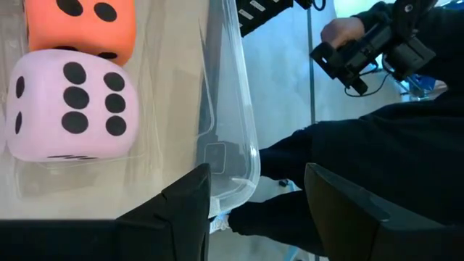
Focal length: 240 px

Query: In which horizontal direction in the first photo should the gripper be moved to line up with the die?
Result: Left
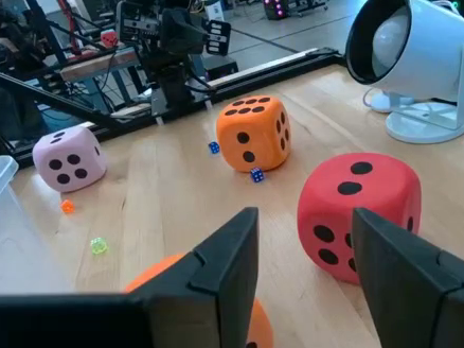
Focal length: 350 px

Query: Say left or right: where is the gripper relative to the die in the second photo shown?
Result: Left
